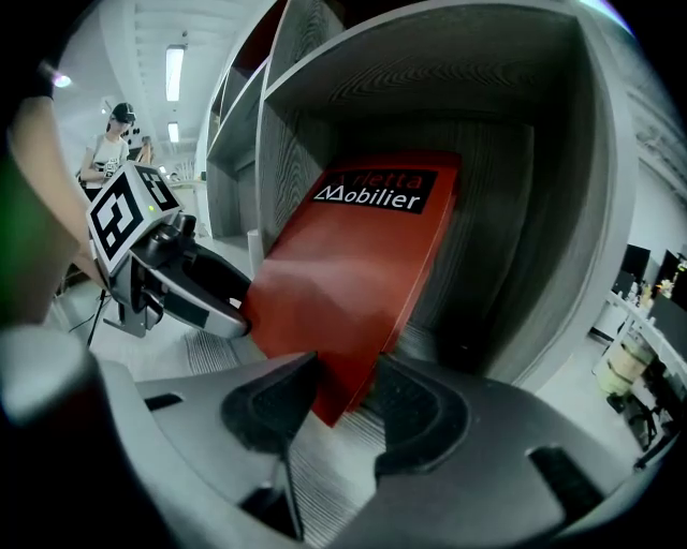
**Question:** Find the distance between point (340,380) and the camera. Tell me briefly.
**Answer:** The z-distance from the camera to point (340,380) is 9.7 cm.

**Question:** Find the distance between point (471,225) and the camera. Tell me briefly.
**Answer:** The z-distance from the camera to point (471,225) is 14.5 cm.

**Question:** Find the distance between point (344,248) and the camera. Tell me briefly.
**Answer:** The z-distance from the camera to point (344,248) is 12.6 cm.

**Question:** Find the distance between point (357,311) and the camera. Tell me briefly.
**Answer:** The z-distance from the camera to point (357,311) is 10.7 cm.

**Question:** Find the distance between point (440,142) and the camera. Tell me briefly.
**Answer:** The z-distance from the camera to point (440,142) is 13.6 cm.

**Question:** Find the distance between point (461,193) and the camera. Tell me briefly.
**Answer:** The z-distance from the camera to point (461,193) is 14.2 cm.

